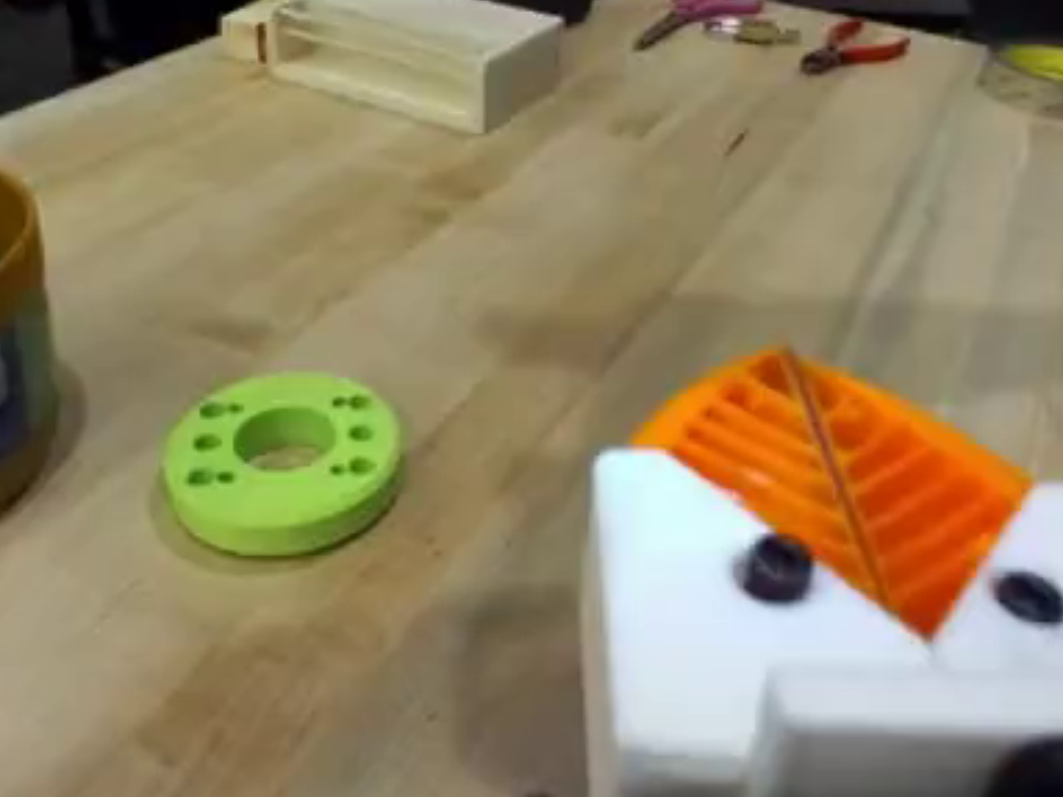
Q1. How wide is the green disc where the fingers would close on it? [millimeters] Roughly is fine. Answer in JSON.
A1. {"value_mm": 85}

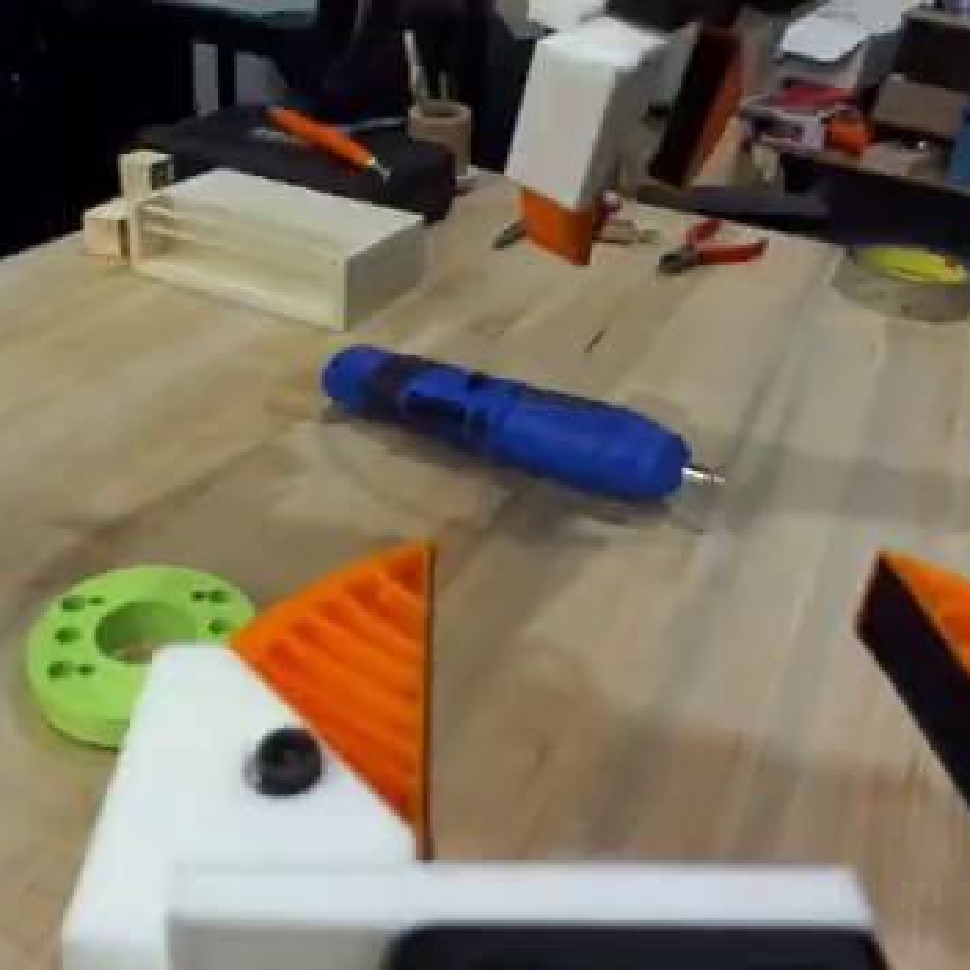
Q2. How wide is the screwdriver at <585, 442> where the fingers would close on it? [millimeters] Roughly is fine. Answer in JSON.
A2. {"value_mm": 42}

